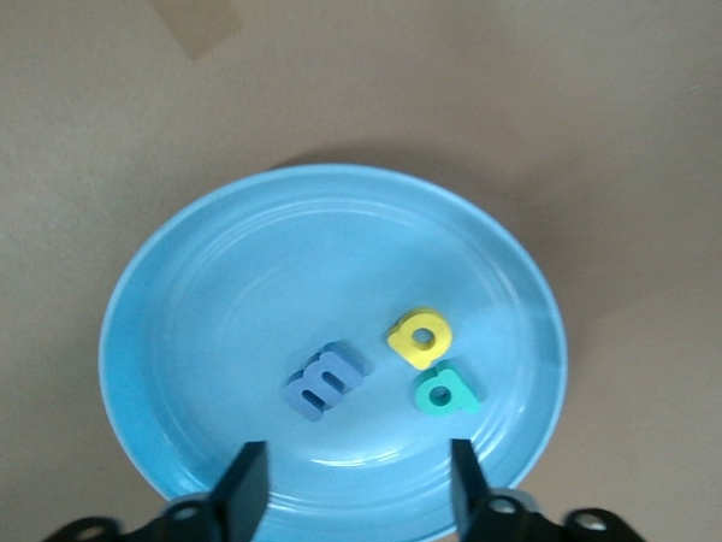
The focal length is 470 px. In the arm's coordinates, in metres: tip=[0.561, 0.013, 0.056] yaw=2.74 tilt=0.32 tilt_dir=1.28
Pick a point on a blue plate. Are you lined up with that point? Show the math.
Blue plate: pixel (295, 260)
Spot straight below the gripper: (361, 376)
Offset right in the picture ≈ -0.026 m
Offset up in the picture ≈ 0.055 m
Picture right, in the arm's axes = (cos(yaw), sin(yaw)) = (cos(2.74), sin(2.74)) = (-0.920, 0.391)
Picture up, in the arm's axes = (-sin(yaw), cos(yaw)) = (-0.391, -0.920)
Move = offset right × picture right + offset up × picture up = -0.026 × (-0.920, 0.391) + 0.055 × (-0.391, -0.920) = (0.002, -0.061) m
Target = tip + move = (0.561, 0.013) + (0.002, -0.061) = (0.563, -0.048) m
Distance to move = √(0.002² + (-0.061)²) = 0.061 m
Lined up (within 0.02 m)? 0.061 ≥ 0.02, so no
